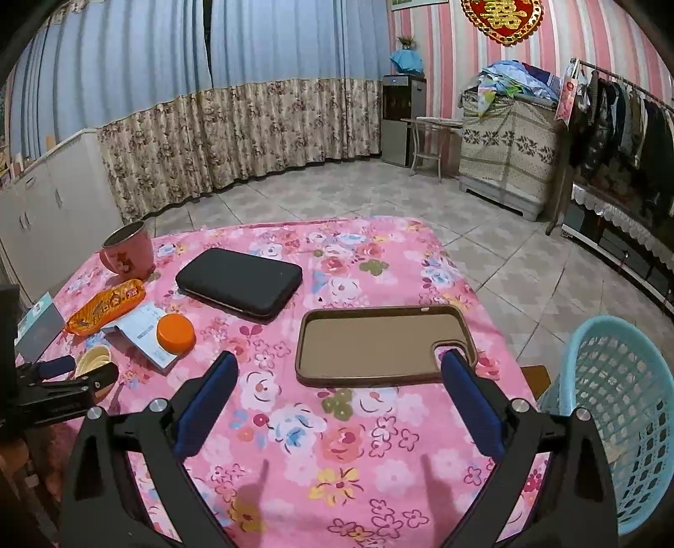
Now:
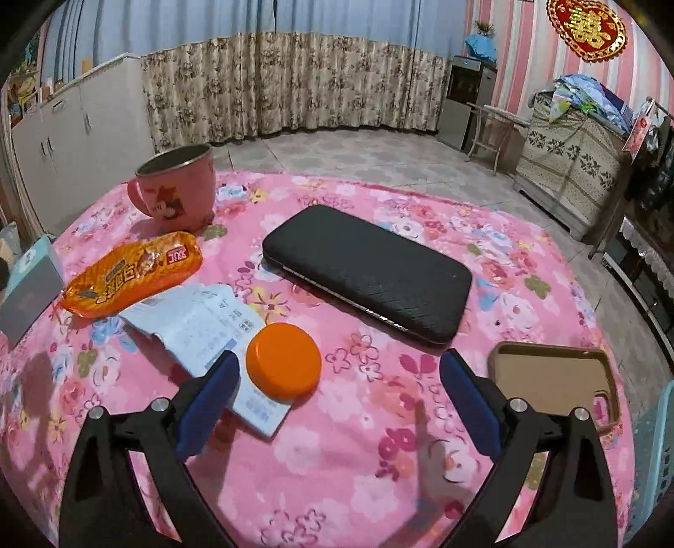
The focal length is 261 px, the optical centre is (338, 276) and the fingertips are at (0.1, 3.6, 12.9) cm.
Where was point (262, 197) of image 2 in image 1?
[184, 249]
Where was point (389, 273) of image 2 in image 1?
[239, 281]
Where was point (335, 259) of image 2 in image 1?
[210, 279]
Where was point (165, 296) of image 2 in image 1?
[125, 314]
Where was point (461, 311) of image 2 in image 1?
[287, 295]
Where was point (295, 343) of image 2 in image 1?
[179, 323]
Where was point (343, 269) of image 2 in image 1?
[214, 284]
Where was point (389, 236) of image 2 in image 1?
[250, 258]
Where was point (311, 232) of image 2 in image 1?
[201, 266]
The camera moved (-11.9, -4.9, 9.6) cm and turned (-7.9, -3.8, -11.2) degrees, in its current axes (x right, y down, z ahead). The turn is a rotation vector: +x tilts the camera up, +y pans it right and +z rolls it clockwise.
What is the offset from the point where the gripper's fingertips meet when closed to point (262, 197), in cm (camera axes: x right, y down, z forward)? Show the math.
Match in image 1: (184, 249)
Lens distortion: too large to triangulate
Depth ≈ 25.8 cm
Right of the camera ≈ -8.0 cm
Down from the camera ≈ -8.4 cm
Offset = (right, down, depth) - fingertips = (-8.0, -8.4, 25.8) - (0.1, 3.6, 12.9) = (-8.1, -12.0, 12.9) cm
Between the fingers? no
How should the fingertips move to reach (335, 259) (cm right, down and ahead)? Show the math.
Match in image 1: (210, 279)
Lens distortion: too large to triangulate
Depth ≈ 18.1 cm
Right of the camera = (x - centre x) * depth / focal length = (335 - 338) * 18.1 / 261 = -0.2 cm
Down from the camera = (y - centre y) * depth / focal length = (259 - 276) * 18.1 / 261 = -1.2 cm
Offset = (right, down, depth) - fingertips = (-0.2, -1.2, 18.1) - (0.1, 3.6, 12.9) = (-0.3, -4.8, 5.2) cm
Between the fingers? no
